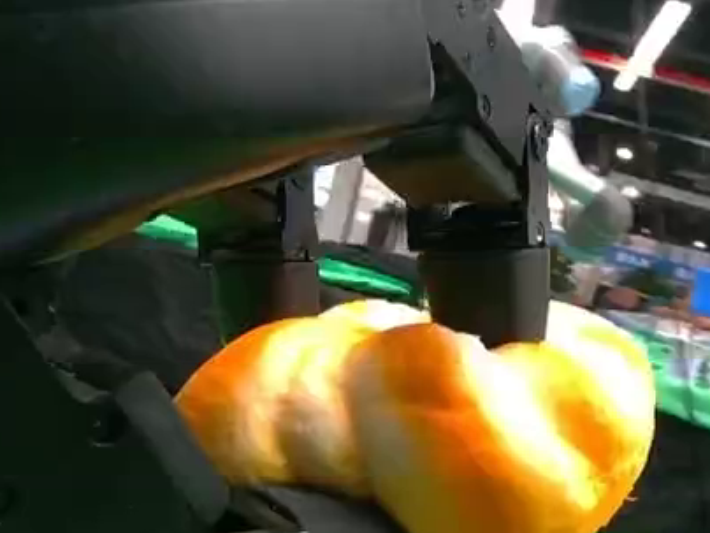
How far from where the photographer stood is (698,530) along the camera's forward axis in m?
0.83

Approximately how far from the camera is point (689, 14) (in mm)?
4705

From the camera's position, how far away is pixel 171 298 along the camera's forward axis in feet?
3.63

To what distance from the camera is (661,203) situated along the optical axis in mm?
5392

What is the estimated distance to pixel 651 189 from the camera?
542.9 cm

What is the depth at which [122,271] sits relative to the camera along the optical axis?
111.2cm

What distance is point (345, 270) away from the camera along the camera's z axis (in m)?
1.08

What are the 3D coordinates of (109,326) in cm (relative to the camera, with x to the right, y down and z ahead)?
(-36.7, 9.2, 110.0)

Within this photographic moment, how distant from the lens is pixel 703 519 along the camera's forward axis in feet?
2.72

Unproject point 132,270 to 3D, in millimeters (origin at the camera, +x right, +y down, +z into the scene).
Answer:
(-336, 7, 1112)

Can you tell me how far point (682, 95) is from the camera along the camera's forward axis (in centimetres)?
541.3
